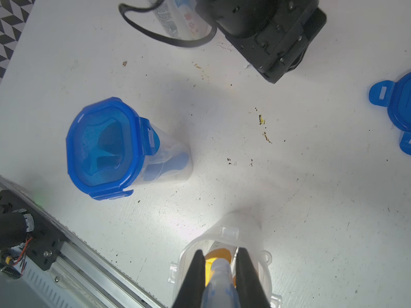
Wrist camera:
> Roughly how much farther back than the blue toothbrush at <219, 277> is pixel <302, 147>?
Options: 0.115 m | 0.182 m
0.182 m
> Which is the closer of the two, pixel <120, 295> or pixel <380, 164>?
Options: pixel <120, 295> | pixel <380, 164>
pixel <380, 164>
> How far is pixel <176, 187> from me, looking through this camera?
Options: 0.617 m | 0.291 m
0.291 m
> the depth at pixel <332, 229>?
Options: 0.404 m | 0.225 m
0.225 m
> Where along the depth axis is pixel <344, 213>, counting from the camera?
Options: 0.849 m | 1.651 m | 0.437 m | 0.224 m
0.224 m
> does pixel <401, 273> exceed 0.1 m in distance from the camera
Options: No | Yes
Yes
